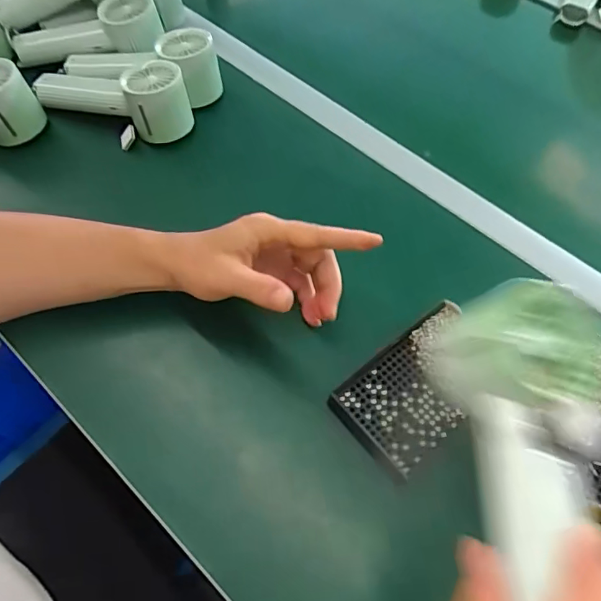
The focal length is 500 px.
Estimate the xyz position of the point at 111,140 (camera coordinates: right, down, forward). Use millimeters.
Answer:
(-208, -176, 546)

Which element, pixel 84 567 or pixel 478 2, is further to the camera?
pixel 478 2

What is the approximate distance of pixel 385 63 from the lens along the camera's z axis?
1.33m

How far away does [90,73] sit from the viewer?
1.834 ft

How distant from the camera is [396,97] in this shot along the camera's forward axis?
4.658ft

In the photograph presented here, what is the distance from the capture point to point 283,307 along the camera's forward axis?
0.34 meters

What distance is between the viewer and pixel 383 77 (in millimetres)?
1386

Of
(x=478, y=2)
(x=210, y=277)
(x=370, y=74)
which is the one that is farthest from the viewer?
(x=370, y=74)

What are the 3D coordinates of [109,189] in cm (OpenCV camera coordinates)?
(-21.4, -12.4, 55.7)

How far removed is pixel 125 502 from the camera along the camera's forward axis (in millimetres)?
546

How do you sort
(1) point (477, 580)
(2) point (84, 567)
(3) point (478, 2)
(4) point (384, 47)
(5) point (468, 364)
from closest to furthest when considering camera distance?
(1) point (477, 580) → (5) point (468, 364) → (2) point (84, 567) → (3) point (478, 2) → (4) point (384, 47)

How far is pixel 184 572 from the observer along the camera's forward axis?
0.52 meters

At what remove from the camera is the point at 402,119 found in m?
1.47

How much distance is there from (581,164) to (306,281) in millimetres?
1628

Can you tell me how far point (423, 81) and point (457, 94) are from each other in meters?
0.11

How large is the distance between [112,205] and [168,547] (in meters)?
0.38

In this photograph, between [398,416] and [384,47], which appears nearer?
[398,416]

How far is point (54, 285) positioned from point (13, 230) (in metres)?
0.05

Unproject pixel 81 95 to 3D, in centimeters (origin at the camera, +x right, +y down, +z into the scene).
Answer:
(-23.9, -22.3, 54.2)

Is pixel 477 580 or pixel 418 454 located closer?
pixel 477 580

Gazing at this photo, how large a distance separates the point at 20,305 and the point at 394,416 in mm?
318

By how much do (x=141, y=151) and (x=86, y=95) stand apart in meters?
0.08

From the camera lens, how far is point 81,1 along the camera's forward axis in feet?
1.93
